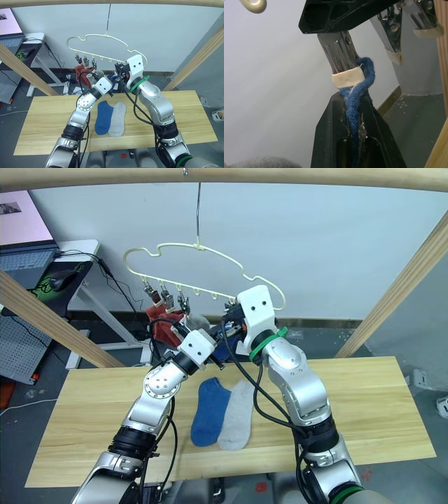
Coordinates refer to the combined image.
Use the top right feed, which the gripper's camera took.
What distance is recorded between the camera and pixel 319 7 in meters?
0.065

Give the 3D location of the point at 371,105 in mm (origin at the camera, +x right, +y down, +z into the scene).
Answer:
(20, 12, 74)

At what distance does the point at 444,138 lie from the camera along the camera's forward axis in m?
0.250

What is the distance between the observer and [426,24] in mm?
138

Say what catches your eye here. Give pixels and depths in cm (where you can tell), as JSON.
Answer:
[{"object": "dark blue sock", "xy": [358, 101], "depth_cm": 7.2}, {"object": "metal clip", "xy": [341, 55]}]

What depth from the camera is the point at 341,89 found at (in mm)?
83

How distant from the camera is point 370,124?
63 millimetres

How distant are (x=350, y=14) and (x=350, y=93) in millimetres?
40

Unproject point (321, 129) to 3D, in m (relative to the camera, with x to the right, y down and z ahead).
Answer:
(-0.007, 0.022, 0.066)

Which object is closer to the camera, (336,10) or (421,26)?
(336,10)

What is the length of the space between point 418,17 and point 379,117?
4.77 inches

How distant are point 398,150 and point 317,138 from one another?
36 millimetres

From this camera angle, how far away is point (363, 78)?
0.081 m

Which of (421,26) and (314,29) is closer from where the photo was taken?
(314,29)

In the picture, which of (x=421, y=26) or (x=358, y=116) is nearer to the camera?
(x=358, y=116)

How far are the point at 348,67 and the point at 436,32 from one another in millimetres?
118

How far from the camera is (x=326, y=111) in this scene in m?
0.073

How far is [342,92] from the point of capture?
80mm
